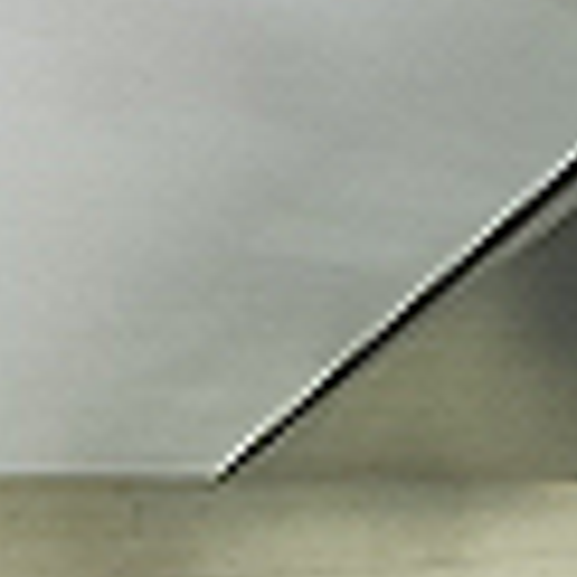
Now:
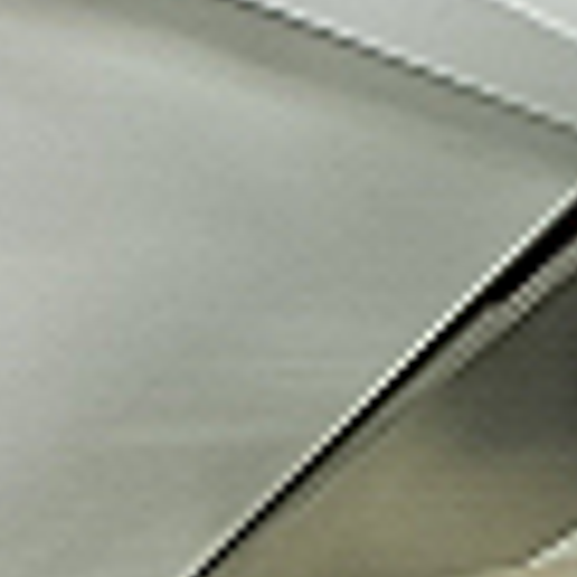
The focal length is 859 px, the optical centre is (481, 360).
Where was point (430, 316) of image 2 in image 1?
[526, 177]
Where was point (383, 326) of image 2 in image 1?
[483, 182]
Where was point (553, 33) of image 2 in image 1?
out of view
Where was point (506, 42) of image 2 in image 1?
out of view
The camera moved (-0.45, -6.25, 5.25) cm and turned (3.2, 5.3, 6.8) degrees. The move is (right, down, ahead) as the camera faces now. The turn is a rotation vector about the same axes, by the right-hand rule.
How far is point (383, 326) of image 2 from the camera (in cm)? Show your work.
Same point in image 1: (483, 182)
Lens distortion: small
With the camera's turn undone = (483, 182) rotated by (-3.2, -5.3, -6.8) degrees = (386, 236)
Disparity in y = 236 - 326 = -90 px
Pixels from centre = 236 - 360 = -124 px
Depth = (focal length * move down - pixels from centre * move ahead) / disparity = (859 * (-6.25) - (-124) * 5.25) / (-90) = (-5368.75 - (-651)) / (-90) = -4717.75 / (-90) = 52.4 cm
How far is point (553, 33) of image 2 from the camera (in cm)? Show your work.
Same point in image 1: out of view, so can't triangulate
Depth: about 32.0 cm
